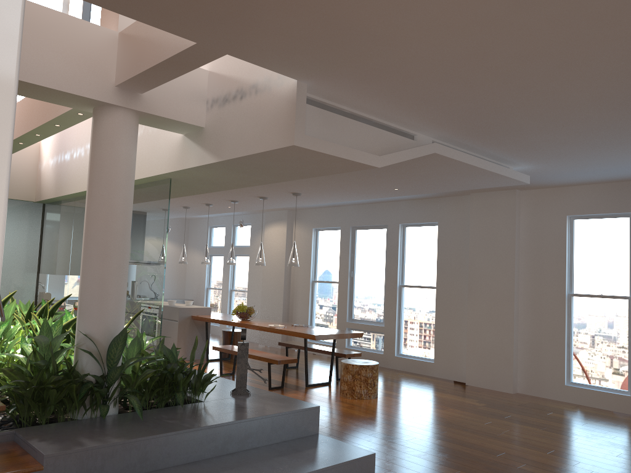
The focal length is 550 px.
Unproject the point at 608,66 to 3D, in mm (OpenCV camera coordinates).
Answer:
(1713, -992, 3194)

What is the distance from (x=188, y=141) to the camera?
4619 mm

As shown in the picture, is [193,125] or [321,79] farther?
[193,125]

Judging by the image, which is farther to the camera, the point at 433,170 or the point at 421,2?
the point at 433,170

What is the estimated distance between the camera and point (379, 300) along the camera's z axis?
9165mm

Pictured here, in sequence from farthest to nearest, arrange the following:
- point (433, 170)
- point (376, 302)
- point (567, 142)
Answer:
point (376, 302)
point (433, 170)
point (567, 142)

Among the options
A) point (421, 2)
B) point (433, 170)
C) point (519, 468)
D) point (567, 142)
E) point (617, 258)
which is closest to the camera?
point (421, 2)

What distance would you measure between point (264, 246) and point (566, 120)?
302 inches

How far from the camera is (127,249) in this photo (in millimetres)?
4037

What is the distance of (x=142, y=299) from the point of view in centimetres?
530

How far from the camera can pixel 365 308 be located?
936 centimetres

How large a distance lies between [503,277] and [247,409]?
4485 mm

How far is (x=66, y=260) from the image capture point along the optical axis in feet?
22.5

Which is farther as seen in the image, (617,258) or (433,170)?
(617,258)

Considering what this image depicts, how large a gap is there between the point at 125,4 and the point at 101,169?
1.52 m

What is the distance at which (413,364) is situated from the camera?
333 inches

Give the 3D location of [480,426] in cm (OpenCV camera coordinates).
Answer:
(164, 189, 543)

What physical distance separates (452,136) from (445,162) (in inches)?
12.8

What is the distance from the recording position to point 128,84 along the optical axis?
3867 mm

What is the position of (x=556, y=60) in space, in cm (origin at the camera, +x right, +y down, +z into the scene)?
(138, -101, 313)

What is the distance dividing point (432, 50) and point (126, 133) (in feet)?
7.43

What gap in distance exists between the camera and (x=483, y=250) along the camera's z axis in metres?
7.63

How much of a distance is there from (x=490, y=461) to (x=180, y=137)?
3700 millimetres
